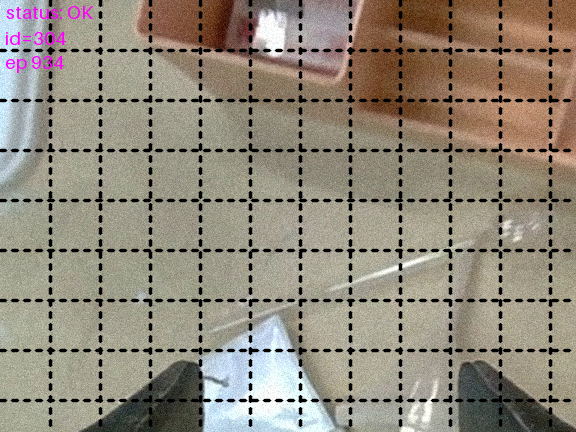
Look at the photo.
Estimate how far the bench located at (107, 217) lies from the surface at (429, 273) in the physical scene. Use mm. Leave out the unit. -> 163
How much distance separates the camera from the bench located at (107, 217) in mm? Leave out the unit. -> 390
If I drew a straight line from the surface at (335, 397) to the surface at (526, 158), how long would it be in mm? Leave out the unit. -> 140
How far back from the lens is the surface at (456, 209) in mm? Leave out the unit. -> 350
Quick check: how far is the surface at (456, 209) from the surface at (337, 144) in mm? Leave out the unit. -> 64
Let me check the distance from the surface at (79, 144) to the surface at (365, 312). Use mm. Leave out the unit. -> 168
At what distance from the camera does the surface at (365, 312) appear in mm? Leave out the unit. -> 355
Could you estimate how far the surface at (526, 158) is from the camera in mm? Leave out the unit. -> 316
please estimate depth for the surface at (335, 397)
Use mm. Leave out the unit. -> 354
